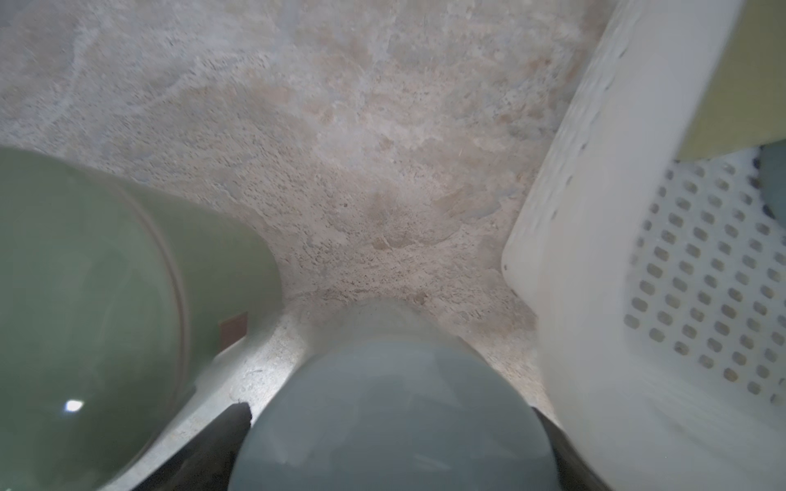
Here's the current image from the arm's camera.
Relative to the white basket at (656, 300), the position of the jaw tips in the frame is lower.
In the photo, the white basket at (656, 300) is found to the right of the gripper.
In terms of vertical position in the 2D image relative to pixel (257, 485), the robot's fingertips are further up.
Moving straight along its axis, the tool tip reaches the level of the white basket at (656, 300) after 63 mm.
